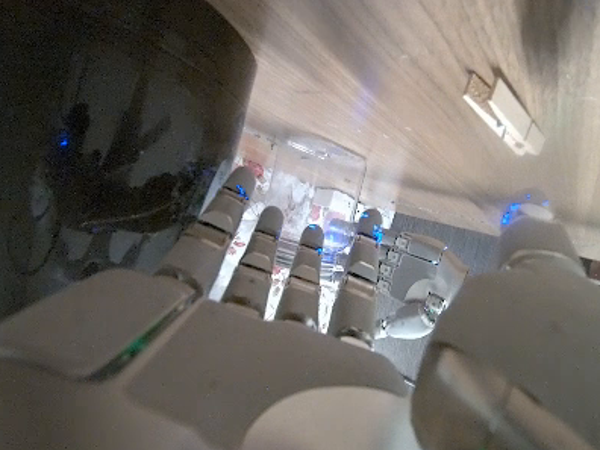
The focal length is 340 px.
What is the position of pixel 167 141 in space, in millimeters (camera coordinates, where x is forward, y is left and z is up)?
(166, 58, 35)

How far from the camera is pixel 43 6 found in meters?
0.137

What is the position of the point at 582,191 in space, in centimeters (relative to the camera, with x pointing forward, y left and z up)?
(23.4, -22.1, 2.4)

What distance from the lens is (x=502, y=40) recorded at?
0.363 ft

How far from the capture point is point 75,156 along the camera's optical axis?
0.497 ft

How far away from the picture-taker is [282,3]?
0.460 feet

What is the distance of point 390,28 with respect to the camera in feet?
0.420

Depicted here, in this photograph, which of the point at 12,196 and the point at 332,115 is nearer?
the point at 12,196

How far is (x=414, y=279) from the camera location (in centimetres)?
41.7

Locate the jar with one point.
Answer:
[311, 199]

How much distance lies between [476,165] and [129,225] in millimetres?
243

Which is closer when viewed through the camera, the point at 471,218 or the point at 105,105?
the point at 105,105

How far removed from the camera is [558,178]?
0.730 ft

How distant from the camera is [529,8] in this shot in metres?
0.094

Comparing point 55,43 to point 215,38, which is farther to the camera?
point 215,38

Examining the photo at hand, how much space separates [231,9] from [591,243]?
1.769 ft

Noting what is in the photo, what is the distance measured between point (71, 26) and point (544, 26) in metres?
0.164

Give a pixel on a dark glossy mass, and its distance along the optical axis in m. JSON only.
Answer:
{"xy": [25, 125], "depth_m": 0.143}

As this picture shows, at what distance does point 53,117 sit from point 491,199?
38.6cm
